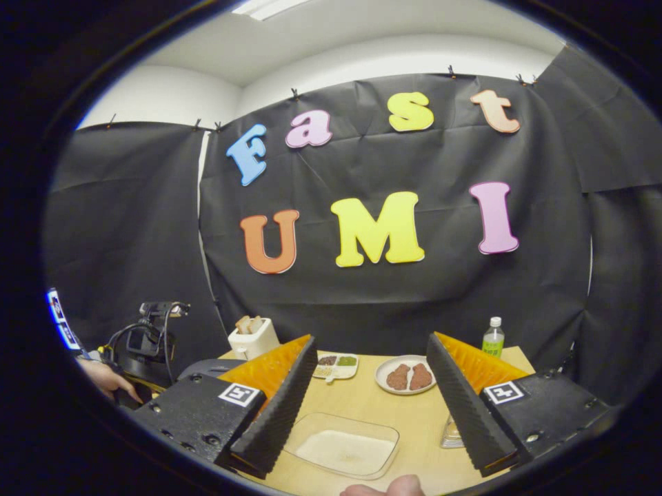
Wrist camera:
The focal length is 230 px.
Query: Tell me the distance from the camera to the surface at x=465, y=156. Report lengths in cm. Use a full sentence.
Result: The image puts the surface at x=465, y=156 at a depth of 69 cm.
Query: how far away is the surface at x=265, y=379 from the camera in this shot
Report lengths in cm. Use a full sentence.
Result: From where the picture was taken, the surface at x=265, y=379 is about 9 cm away.
Query: How far are the surface at x=229, y=377 and the surface at x=514, y=147 from each other? Report lengths in cm. Use a full sentence.
Result: The direct distance between the surface at x=229, y=377 and the surface at x=514, y=147 works out to 110 cm.
Query: What's the straight distance from the surface at x=465, y=156 over to the surface at x=373, y=418? Report lengths in cm. Use a full sentence.
Result: Going straight from the surface at x=465, y=156 to the surface at x=373, y=418 covers 106 cm.
